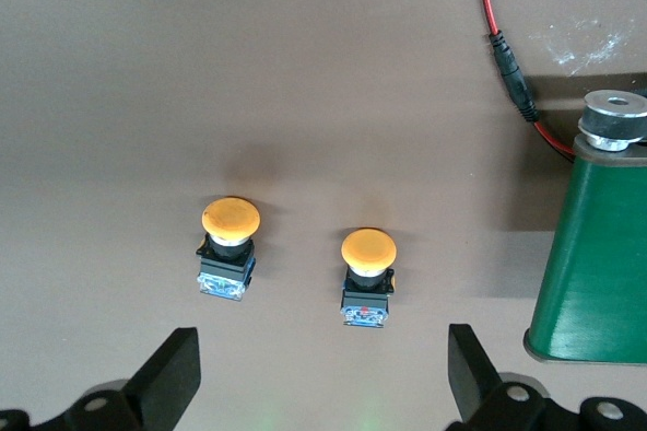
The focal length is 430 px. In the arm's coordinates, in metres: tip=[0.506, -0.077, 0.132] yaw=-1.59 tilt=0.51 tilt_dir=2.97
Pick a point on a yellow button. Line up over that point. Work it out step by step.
Yellow button: at (367, 249)
Going straight down, the gripper lands at: (353, 150)
Gap right in the image ≈ 0.009 m
Gap up in the image ≈ -0.067 m
Image right, in the arm's axes = (cos(yaw), sin(yaw)) = (cos(-1.59), sin(-1.59)) = (-0.019, -1.000)
Image up, in the arm's axes = (-sin(yaw), cos(yaw)) = (1.000, -0.019)
Move = gap right · image right + gap up · image up = 0.009 · (-0.019, -1.000) + (-0.067) · (1.000, -0.019) = (-0.067, -0.008) m
New position = tip + move = (0.506, -0.077) + (-0.067, -0.008) = (0.439, -0.085) m
Distance to move = √((-0.067)² + (-0.008)²) = 0.067 m
Lined up before moving (within 0.02 m)? 0.067 ≥ 0.02, so no
